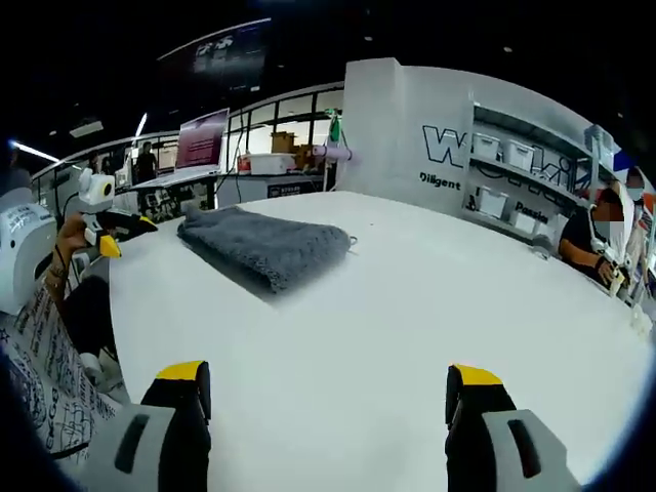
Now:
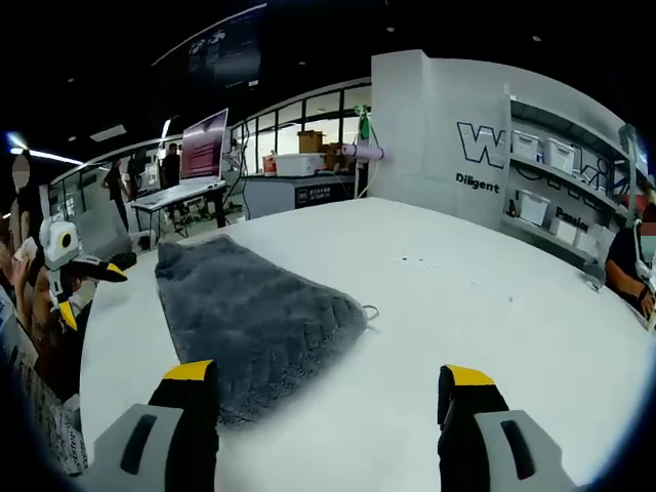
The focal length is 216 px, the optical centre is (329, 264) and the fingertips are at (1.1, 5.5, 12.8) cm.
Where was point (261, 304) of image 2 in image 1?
[282, 233]
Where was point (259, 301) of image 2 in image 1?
[280, 232]
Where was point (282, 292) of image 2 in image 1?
[294, 228]
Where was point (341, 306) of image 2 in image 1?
[336, 231]
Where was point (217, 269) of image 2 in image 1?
[240, 220]
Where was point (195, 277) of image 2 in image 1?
[223, 224]
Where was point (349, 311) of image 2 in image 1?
[340, 233]
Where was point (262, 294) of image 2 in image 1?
[280, 229]
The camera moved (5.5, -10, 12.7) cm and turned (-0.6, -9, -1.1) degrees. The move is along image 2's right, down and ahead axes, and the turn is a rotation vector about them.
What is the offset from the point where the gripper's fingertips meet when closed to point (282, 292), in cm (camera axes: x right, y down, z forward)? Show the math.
Same point in image 1: (294, 228)
Lens distortion: small
Without the rotation = (294, 228) rotated by (0.6, 9, 1.1) degrees = (329, 226)
Parallax in y = 226 - 292 = -66 px
Pixels from centre = 226 - 264 = -38 px
Depth = (focal length * move down - pixels from centre * move ahead) / parallax = (216 * (-10) - (-38) * 12.7) / (-66) = (-2160 - (-482.6)) / (-66) = -1677.4 / (-66) = 25.4 cm
Right of the camera = (x - centre x) * depth / focal length = (282 - 329) * 25.4 / 216 = -5.5 cm
Down from the camera = (y - centre y) * depth / focal length = (292 - 264) * 25.4 / 216 = 3.3 cm
Offset = (right, down, depth) - fingertips = (-5.5, 3.3, 25.4) - (1.1, 5.5, 12.8) = (-6.6, -2.2, 12.6) cm
Between the fingers? no
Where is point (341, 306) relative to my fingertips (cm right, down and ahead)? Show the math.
Same point in image 1: (336, 231)
Lens distortion: small
Without the rotation = (336, 231) rotated by (0.6, 9, 1.1) degrees = (371, 229)
Parallax in y = 229 - 306 = -77 px
Pixels from centre = 229 - 264 = -35 px
Depth = (focal length * move down - pixels from centre * move ahead) / parallax = (216 * (-10) - (-35) * 12.7) / (-77) = (-2160 - (-444.5)) / (-77) = -1715.5 / (-77) = 22.3 cm
Right of the camera: about 1.3 cm
Down from the camera: about 4.5 cm
Offset = (right, down, depth) - fingertips = (1.3, 4.5, 22.3) - (1.1, 5.5, 12.8) = (0.2, -1.0, 9.5) cm
Between the fingers? no
